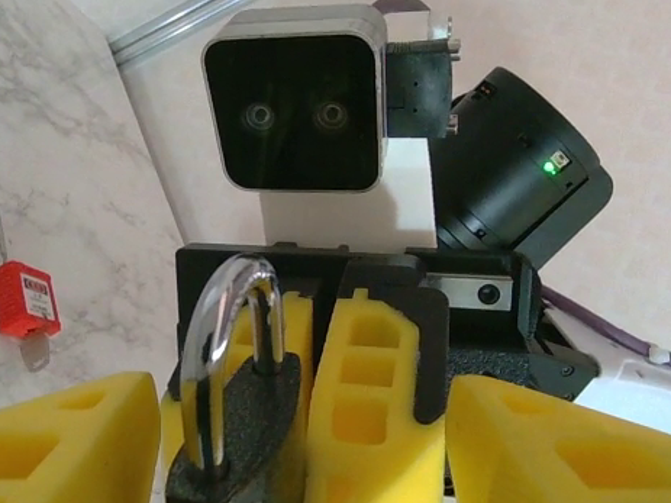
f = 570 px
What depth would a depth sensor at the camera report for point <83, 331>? 44.3cm
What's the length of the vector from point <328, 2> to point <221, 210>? 35.5cm
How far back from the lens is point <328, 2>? 84.3cm
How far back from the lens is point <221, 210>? 82.9cm
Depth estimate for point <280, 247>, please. 16.4cm
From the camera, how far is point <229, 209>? 82.8cm
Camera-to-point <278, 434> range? 7.7cm
